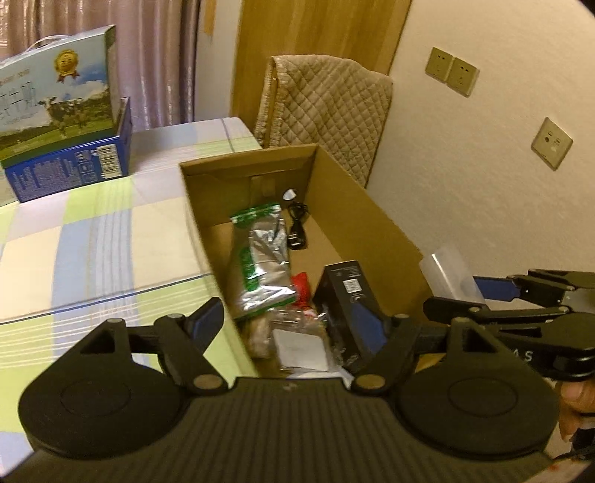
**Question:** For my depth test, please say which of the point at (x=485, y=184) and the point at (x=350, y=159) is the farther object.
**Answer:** the point at (x=350, y=159)

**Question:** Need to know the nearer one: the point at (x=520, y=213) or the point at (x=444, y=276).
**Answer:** the point at (x=444, y=276)

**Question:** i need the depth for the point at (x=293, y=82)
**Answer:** 61 cm

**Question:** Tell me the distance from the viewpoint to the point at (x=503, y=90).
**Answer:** 44 cm

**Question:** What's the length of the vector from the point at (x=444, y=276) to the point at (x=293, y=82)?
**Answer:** 61 cm

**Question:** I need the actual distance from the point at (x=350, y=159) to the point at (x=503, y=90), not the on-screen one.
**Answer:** 54 cm

